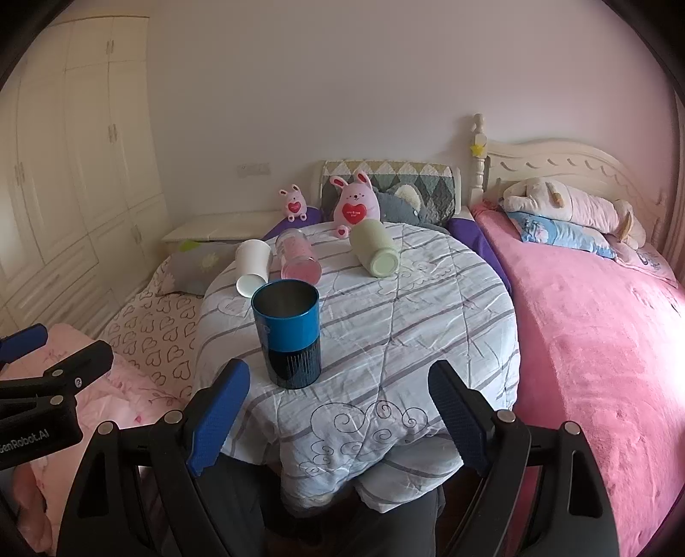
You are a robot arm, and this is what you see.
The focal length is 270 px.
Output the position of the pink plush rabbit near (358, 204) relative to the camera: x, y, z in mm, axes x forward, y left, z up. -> (601, -50, 212)
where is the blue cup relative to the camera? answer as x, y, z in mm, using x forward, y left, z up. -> (276, 56, -14)
